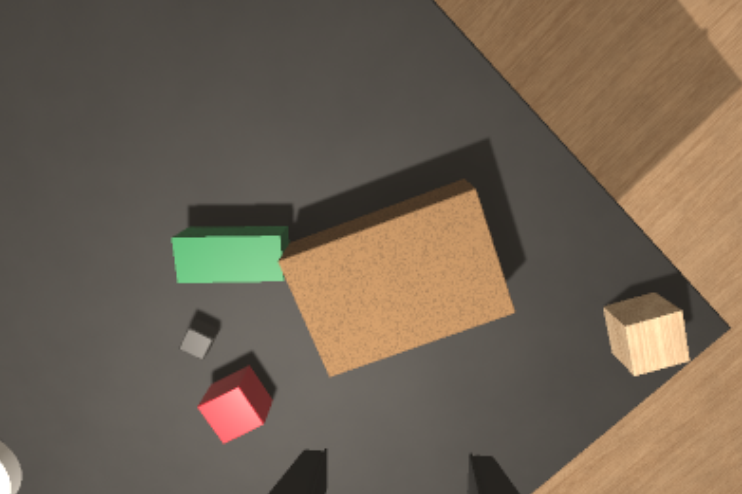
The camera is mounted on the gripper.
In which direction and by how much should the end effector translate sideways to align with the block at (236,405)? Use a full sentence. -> The TCP must translate sideways to align with the block at (236,405), by 5.7 in to the left.
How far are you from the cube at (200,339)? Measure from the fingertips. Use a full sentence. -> The gap from the gripper tips to the cube at (200,339) is around 15.1 in.
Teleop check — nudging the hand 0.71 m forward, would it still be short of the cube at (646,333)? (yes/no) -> no
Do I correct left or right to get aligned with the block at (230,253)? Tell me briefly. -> Measured against the claw, the block at (230,253) lies left.
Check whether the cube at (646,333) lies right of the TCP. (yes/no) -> yes
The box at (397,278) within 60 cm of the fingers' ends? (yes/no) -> yes
